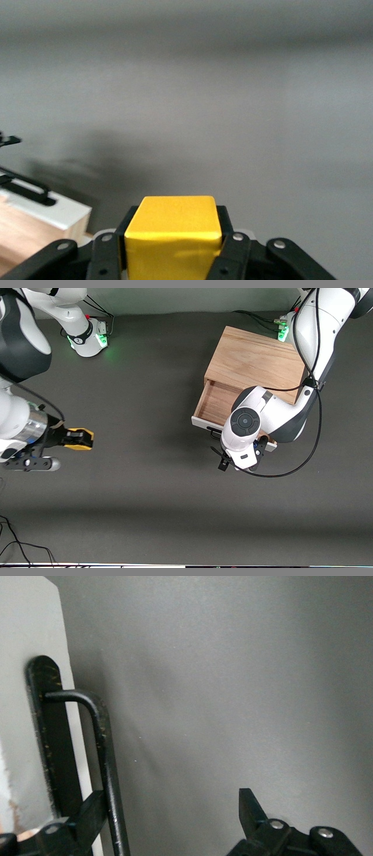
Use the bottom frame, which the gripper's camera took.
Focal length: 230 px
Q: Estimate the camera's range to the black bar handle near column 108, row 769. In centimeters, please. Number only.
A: 14
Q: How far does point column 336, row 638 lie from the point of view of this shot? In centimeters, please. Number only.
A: 26
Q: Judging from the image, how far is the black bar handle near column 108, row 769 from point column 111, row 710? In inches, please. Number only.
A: 6
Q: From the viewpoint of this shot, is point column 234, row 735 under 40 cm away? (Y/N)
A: Y
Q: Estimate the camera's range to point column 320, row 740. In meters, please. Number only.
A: 0.28
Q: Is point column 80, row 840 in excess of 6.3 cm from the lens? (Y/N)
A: Y
